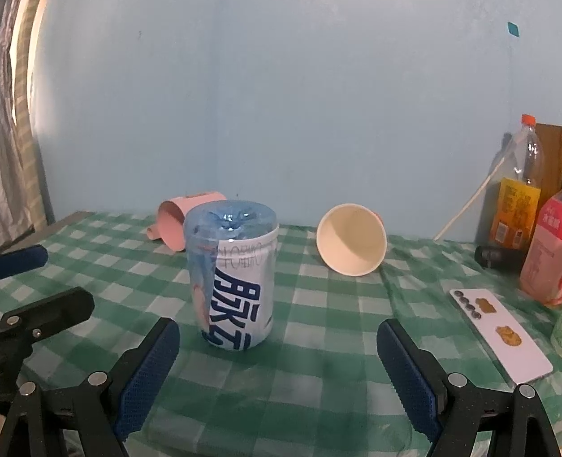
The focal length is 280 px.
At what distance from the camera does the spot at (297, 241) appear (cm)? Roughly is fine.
43 cm
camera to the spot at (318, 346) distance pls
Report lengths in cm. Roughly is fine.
22 cm
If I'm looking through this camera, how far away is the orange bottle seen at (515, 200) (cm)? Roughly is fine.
35 cm
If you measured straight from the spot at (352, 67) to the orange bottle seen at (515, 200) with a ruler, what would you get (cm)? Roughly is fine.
36 cm
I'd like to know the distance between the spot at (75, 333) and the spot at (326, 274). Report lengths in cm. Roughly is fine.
29 cm
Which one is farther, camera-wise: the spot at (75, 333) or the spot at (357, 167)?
the spot at (357, 167)
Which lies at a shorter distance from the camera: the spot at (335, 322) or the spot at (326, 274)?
the spot at (335, 322)
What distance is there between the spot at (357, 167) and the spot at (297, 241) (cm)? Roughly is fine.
16 cm
